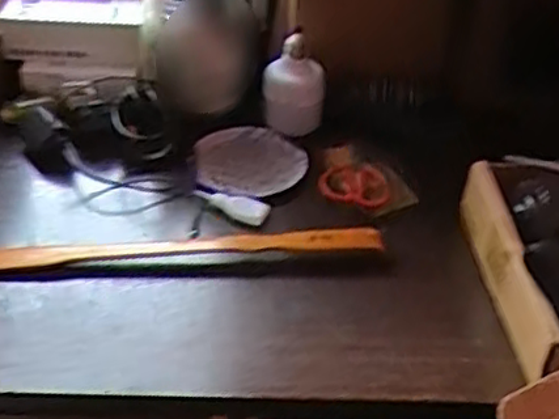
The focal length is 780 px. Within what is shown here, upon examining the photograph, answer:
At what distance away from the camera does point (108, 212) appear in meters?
0.899

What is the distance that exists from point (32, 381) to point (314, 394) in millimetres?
254

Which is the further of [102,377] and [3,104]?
[3,104]

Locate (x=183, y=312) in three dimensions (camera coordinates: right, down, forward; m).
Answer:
(-0.095, 0.102, 0.772)

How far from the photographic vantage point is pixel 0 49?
3.128 feet

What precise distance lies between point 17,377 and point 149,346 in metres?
0.119

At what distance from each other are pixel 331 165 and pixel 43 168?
0.346 metres

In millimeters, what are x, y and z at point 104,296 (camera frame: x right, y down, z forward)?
(-176, 87, 782)

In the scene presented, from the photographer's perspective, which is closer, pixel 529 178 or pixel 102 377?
pixel 102 377

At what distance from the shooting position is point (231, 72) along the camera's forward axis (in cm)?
106.8

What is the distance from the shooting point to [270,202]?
896mm

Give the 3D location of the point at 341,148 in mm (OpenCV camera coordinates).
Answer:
(78, -77, 977)

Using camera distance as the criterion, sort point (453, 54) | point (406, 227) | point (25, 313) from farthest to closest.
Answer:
point (453, 54) > point (406, 227) > point (25, 313)

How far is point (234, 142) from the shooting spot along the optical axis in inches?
38.36

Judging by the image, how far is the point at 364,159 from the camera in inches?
38.49

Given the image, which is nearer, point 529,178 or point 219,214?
point 529,178

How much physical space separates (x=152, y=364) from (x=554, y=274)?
364 millimetres

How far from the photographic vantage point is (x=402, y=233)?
876mm

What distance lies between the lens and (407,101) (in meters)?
0.980

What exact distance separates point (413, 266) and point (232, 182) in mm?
227

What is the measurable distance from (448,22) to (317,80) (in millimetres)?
180

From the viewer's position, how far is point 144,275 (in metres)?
0.807

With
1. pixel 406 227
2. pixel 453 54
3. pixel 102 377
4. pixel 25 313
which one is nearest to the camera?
pixel 102 377
